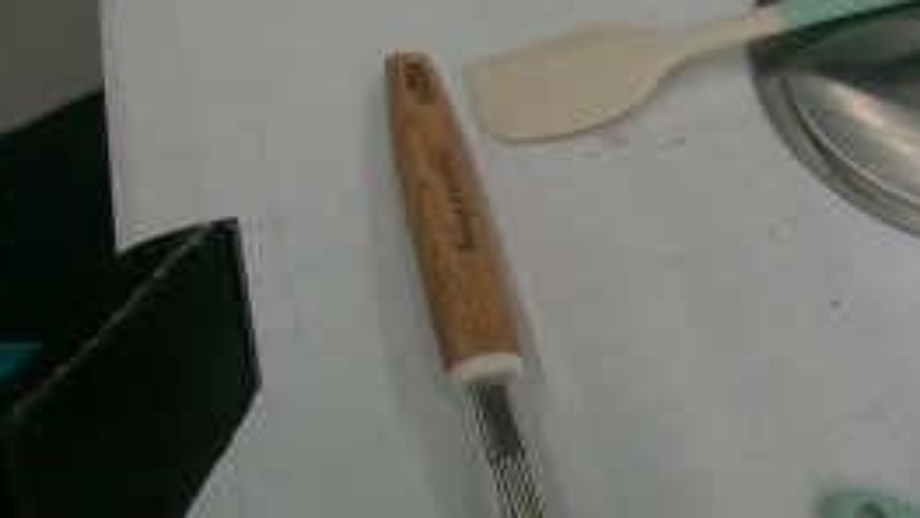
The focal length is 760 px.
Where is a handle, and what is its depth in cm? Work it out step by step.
Position in the image: (453, 229)
Opposite edges: (411, 225), (483, 208)
Size in the image = √((483 − 411)² + (225 − 208)²) = 74 px
Actual size ≈ 2.1 cm
Distance = focal length × actual size ÷ size in the image = 760 × 2.1 ÷ 74 = 21.6 cm
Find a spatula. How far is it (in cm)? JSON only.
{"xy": [550, 85], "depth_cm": 25.8}
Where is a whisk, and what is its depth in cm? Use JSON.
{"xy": [473, 323], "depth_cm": 19.5}
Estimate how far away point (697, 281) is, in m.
0.22
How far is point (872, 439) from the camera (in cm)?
19.7
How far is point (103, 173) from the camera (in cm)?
40.3
